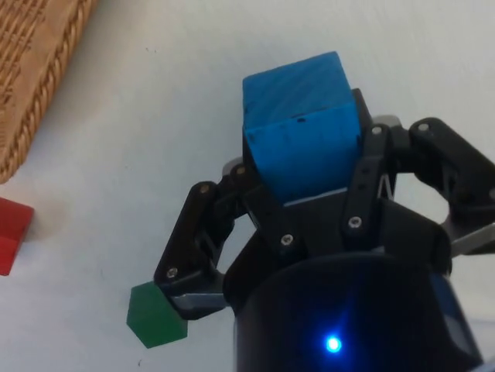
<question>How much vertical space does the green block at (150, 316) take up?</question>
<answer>around 0.051 m</answer>
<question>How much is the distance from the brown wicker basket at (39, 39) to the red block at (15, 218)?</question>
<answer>around 0.181 m</answer>
